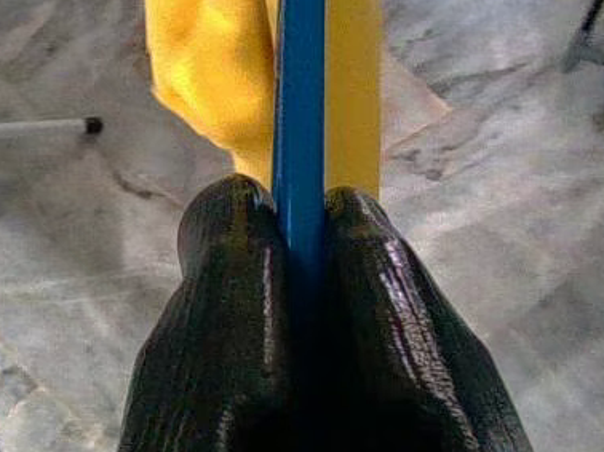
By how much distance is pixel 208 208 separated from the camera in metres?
0.09

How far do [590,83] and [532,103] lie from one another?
0.332 feet

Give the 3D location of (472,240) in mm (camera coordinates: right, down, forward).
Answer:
(224, 19, 881)

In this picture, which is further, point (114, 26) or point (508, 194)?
point (114, 26)

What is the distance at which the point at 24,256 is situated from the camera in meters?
0.87

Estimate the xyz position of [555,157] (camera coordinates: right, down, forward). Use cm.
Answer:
(35.9, -9.8, 95.1)

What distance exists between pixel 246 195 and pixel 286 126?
0.01 metres

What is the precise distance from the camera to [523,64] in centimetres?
104.0

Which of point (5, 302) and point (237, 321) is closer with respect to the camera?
point (237, 321)

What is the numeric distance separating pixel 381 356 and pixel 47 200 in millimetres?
928

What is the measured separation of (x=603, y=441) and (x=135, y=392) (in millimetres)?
801

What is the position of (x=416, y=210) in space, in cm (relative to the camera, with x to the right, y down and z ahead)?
(15.5, -2.2, 90.4)

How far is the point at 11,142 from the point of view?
0.96m

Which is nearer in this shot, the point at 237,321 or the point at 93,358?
the point at 237,321

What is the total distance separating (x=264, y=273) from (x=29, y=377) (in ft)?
2.67

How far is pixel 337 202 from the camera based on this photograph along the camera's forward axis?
0.287ft

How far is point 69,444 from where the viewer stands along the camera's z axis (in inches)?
29.54

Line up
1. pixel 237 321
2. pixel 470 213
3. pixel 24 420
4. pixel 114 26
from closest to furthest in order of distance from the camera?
pixel 237 321 < pixel 24 420 < pixel 470 213 < pixel 114 26

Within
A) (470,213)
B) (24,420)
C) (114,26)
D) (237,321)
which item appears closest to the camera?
(237,321)

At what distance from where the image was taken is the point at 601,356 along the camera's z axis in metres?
0.80

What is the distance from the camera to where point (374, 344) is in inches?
2.56

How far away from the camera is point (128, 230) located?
34.95 inches

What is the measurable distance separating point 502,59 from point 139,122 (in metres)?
0.58
